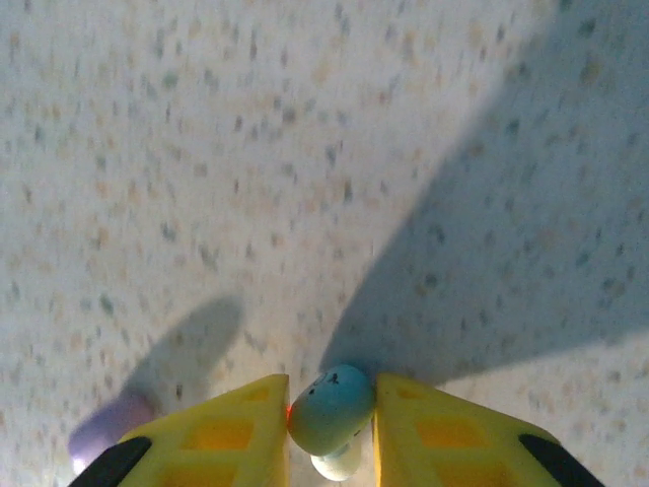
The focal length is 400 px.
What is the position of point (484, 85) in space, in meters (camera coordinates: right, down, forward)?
(0.033, -0.034, 0.082)

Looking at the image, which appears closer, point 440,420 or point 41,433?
point 440,420

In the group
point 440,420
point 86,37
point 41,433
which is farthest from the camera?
point 41,433

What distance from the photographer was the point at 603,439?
0.091 m

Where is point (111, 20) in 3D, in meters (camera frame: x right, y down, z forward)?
(-0.049, -0.052, 0.089)

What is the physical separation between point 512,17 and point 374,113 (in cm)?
3.3

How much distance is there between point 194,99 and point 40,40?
1.58 inches

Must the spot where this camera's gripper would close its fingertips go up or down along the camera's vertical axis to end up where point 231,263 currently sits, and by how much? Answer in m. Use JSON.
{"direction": "up", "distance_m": 0.031}

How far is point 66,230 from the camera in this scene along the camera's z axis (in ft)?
0.329

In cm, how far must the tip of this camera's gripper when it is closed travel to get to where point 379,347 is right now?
1.6

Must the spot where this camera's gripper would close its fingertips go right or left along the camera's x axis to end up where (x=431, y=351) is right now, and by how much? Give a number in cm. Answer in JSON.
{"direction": "right", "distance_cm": 2.3}

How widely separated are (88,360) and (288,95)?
0.285 ft

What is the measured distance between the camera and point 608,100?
0.260ft

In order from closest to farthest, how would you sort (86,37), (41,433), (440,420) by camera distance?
1. (440,420)
2. (86,37)
3. (41,433)

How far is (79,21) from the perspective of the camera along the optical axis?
9.0 cm

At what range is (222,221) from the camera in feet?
0.309

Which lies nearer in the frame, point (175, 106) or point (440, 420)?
point (440, 420)

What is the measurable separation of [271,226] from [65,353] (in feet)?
0.225

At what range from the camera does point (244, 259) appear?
0.312 feet

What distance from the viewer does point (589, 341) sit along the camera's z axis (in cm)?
8.8

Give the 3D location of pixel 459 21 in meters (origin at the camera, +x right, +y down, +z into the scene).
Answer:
(0.027, -0.046, 0.080)

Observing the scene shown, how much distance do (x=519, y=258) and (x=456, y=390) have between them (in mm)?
34

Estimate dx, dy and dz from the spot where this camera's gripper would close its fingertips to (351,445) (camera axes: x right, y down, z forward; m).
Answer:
(0.005, 0.013, 0.003)

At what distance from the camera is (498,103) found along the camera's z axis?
0.269ft

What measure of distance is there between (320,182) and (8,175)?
8.0cm

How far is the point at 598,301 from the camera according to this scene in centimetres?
8.6
